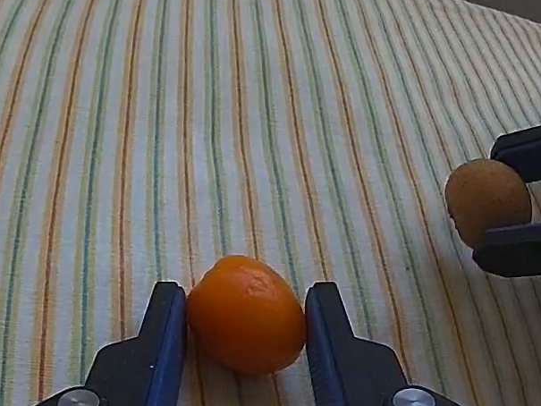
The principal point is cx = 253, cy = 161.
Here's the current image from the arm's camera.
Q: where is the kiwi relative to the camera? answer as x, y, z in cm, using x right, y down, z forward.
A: (6.6, 1.2, 13.9)
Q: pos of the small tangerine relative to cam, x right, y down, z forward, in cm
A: (0.0, 3.5, 11.1)
